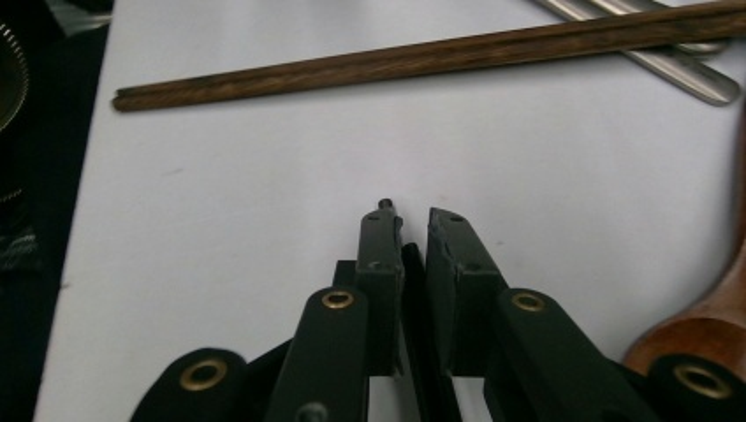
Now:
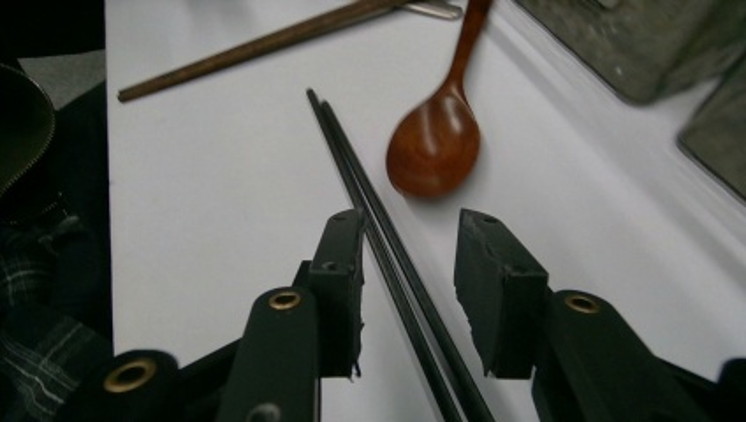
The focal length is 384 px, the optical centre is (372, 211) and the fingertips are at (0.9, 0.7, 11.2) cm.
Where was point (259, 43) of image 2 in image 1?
[371, 65]
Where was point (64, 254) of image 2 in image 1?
[8, 292]
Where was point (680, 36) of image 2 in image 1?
out of view
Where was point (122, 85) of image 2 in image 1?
[125, 83]
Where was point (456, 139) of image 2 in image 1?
out of view
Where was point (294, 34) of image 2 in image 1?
[434, 62]
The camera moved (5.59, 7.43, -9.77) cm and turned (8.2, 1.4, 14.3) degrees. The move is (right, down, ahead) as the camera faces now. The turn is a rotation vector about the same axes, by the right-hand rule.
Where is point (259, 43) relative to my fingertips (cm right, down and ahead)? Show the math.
Same point in image 1: (371, 65)
Lens distortion: small
With the camera's turn undone = (371, 65) rotated by (-8.2, -1.4, -14.3) degrees = (334, 130)
Disparity in y = 130 − 43 = 87 px
Pixels from centre = 130 − 211 = -81 px
Depth = (focal length × move down − pixels from centre × move ahead) ÷ disparity = (384 × 7.43 − (-81) × (-9.77)) ÷ 87 = (2853.12 − 791.37) ÷ 87 = 2061.75 ÷ 87 = 23.7 cm
Right of the camera = (x − centre x) × depth ÷ focal length = (259 − 372) × 23.7 ÷ 384 = -7.0 cm
Down from the camera = (y − centre y) × depth ÷ focal length = (43 − 211) × 23.7 ÷ 384 = -10.4 cm
Offset = (right, down, depth) − fingertips = (-7.0, -10.4, 23.7) − (0.9, 0.7, 11.2) = (-7.9, -11.1, 12.5) cm
If I closed now, would that point be between the fingertips? no
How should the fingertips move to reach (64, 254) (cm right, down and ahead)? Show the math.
Same point in image 1: (8, 292)
Lens distortion: small
With the camera's turn undone = (8, 292) rotated by (-8.2, -1.4, -14.3) degrees = (8, 452)
Disparity in y = 452 − 254 = 198 px
Pixels from centre = 452 − 211 = 241 px
Depth = (focal length × move down − pixels from centre × move ahead) ÷ disparity = (384 × 7.43 − 241 × (-9.77)) ÷ 198 = (2853.12 − (-2354.57)) ÷ 198 = 5207.69 ÷ 198 = 26.3 cm
Right of the camera ≈ -21.4 cm
Down from the camera ≈ 3.0 cm
Offset = (right, down, depth) − fingertips = (-21.4, 3.0, 26.3) − (0.9, 0.7, 11.2) = (-22.3, 2.3, 15.1) cm
If I closed now, would that point be between the fingertips? no
